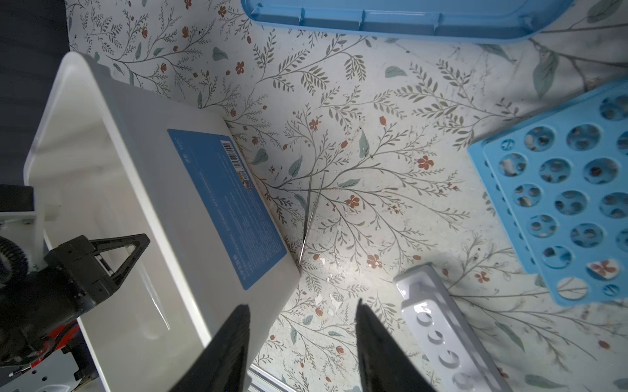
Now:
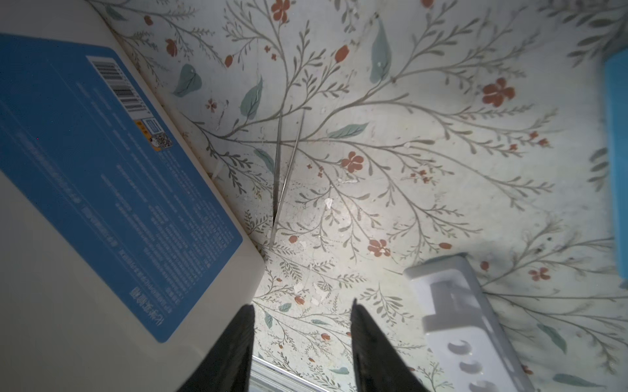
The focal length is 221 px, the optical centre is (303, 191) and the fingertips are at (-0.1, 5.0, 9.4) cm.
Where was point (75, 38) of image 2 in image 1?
[217, 135]
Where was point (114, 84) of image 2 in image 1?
[230, 153]
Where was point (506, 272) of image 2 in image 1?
[460, 276]
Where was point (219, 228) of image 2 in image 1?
[274, 240]
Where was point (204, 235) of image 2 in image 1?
[266, 240]
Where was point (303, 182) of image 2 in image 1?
[323, 215]
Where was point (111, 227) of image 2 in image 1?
[227, 221]
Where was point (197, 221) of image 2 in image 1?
[263, 232]
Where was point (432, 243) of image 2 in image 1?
[408, 255]
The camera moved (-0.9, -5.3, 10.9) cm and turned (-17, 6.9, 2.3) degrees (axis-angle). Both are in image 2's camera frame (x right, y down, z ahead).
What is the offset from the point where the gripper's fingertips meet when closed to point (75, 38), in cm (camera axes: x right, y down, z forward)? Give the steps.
Same point in image 1: (217, 135)
Lens distortion: small
Without the rotation = (217, 135) rotated by (17, -6.9, -2.3) degrees = (166, 56)
Shift in x = 166 - 75 = 91 px
Pixels from centre = 166 - 303 = -137 px
Depth = (focal length * move right - pixels from centre * move ahead) / shift = (221 * (-0.9) - (-137) * 10.9) / 91 = (-198.9 - (-1493.3)) / 91 = 1294.4 / 91 = 14.2 cm
Right of the camera ≈ -14.7 cm
Down from the camera ≈ -9.3 cm
Offset = (right, down, depth) - fingertips = (-14.7, -9.3, 14.2) - (-0.1, 5.0, 9.4) = (-14.6, -14.3, 4.8) cm
If I closed now, would that point be between the fingertips? no
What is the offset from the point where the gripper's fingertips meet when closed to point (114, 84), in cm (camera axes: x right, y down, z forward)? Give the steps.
Same point in image 1: (230, 153)
Lens distortion: small
Without the rotation = (230, 153) rotated by (17, -6.9, -2.3) degrees = (186, 80)
Shift in x = 186 - 114 = 72 px
Pixels from centre = 186 - 303 = -117 px
Depth = (focal length * move right - pixels from centre * move ahead) / shift = (221 * (-0.9) - (-117) * 10.9) / 72 = (-198.9 - (-1275.3)) / 72 = 1076.4 / 72 = 15.0 cm
Right of the camera ≈ -12.8 cm
Down from the camera ≈ -6.8 cm
Offset = (right, down, depth) - fingertips = (-12.8, -6.8, 15.0) - (-0.1, 5.0, 9.4) = (-12.7, -11.8, 5.6) cm
If I closed now, would that point be between the fingertips? no
